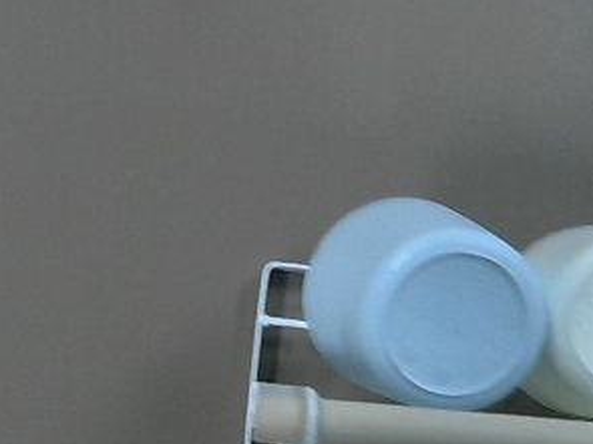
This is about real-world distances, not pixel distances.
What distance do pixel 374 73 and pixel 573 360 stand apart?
0.695ft

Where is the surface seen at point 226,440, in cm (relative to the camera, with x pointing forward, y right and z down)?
(44.6, -3.4, 10.5)

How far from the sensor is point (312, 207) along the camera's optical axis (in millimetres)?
459

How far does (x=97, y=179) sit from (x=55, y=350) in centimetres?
8.5

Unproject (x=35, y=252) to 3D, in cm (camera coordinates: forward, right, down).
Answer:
(44.3, -12.5, 1.4)

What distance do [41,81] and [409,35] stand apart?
0.182m

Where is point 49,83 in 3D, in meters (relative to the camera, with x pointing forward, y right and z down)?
(0.451, -0.120, -0.067)

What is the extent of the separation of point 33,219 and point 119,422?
0.106 m

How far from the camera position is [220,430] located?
446mm

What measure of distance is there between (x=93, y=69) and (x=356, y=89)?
13.0 cm

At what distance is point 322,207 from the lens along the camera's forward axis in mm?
460

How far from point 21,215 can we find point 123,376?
92 millimetres

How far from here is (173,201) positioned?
17.85 inches

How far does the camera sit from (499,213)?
1.522 feet

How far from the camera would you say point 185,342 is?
449 mm

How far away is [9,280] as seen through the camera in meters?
0.440

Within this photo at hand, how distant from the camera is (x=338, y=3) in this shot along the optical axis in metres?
0.469

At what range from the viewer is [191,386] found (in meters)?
0.447
